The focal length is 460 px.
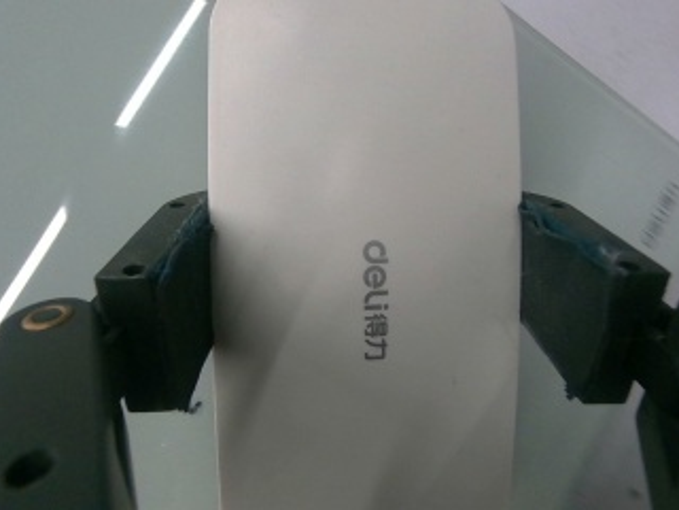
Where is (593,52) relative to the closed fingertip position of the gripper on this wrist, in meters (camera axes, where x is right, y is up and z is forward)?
(0.112, 0.089, 0.103)

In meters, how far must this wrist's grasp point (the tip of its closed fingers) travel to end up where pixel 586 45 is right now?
0.181

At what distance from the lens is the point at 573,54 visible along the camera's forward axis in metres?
0.218

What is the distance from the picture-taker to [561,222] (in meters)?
0.082

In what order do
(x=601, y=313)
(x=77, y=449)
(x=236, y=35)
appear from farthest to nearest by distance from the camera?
(x=236, y=35) > (x=601, y=313) > (x=77, y=449)

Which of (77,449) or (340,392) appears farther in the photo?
(340,392)

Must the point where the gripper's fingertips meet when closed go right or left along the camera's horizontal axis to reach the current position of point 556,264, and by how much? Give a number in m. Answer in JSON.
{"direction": "right", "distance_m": 0.034}

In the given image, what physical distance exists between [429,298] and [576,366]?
1.12 inches

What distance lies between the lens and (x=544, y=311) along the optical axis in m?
0.086

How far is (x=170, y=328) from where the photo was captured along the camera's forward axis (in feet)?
0.240

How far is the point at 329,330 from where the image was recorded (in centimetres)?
9.1

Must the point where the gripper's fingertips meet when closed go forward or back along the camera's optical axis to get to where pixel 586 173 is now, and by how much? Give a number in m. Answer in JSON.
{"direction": "forward", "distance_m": 0.030}

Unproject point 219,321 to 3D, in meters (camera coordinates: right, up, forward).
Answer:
(-0.024, -0.013, 0.092)

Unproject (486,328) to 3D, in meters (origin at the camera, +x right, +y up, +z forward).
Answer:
(0.030, -0.015, 0.094)

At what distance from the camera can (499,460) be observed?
0.096 m

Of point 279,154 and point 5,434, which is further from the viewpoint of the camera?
point 279,154

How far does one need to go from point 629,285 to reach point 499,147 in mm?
38

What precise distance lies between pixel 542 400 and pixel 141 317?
0.118m

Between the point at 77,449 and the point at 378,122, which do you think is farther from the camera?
the point at 378,122

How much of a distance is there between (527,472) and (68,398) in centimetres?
13.3

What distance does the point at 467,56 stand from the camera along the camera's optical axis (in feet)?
0.303

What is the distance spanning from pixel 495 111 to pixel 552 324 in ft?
0.142

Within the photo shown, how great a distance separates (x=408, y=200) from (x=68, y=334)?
6.2 centimetres

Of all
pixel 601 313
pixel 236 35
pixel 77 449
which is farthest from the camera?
pixel 236 35

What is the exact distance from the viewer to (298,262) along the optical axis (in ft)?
0.296

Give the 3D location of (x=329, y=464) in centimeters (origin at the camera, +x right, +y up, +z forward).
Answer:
(-0.2, -4.2, 9.3)

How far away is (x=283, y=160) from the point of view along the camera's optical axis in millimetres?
90
